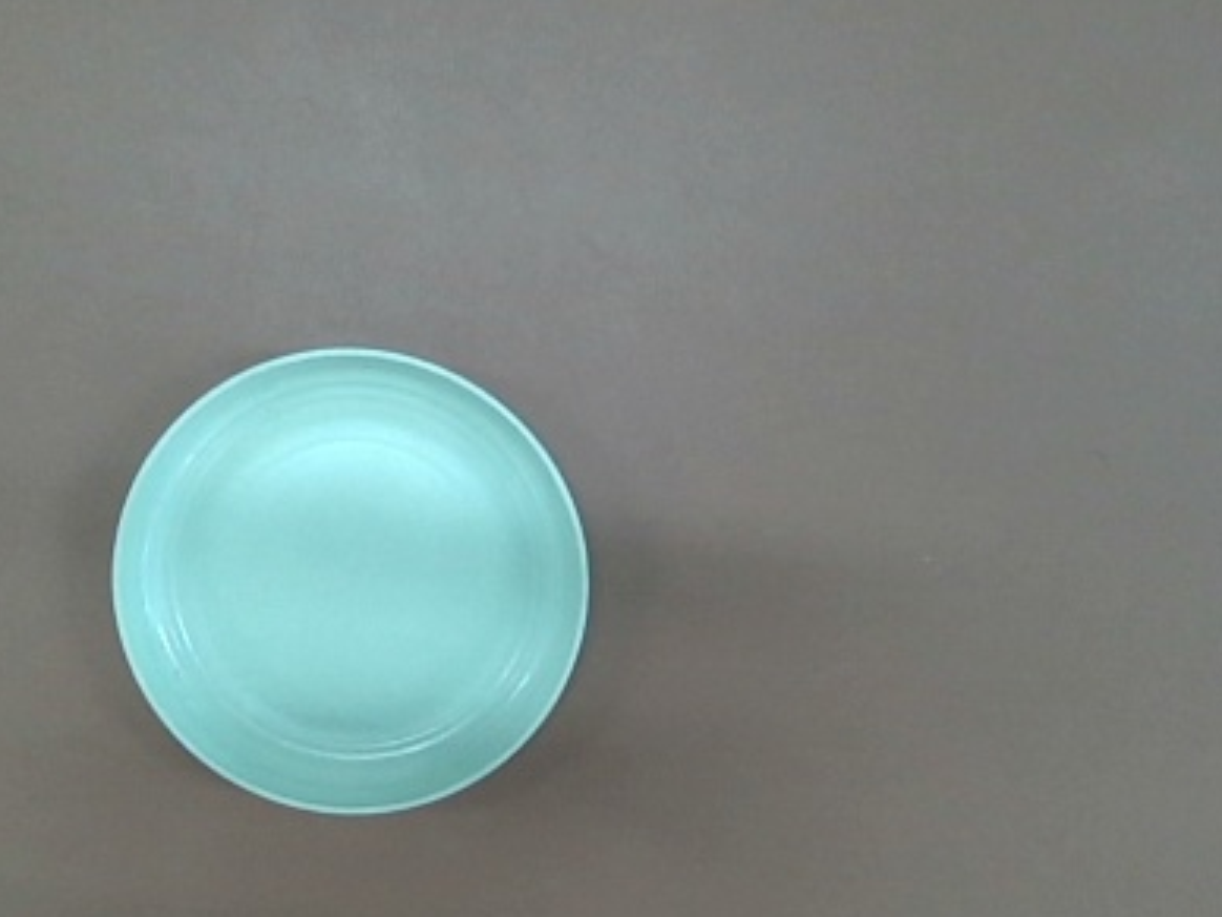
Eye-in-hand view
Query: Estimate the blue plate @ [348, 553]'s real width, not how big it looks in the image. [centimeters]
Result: 19.8 cm
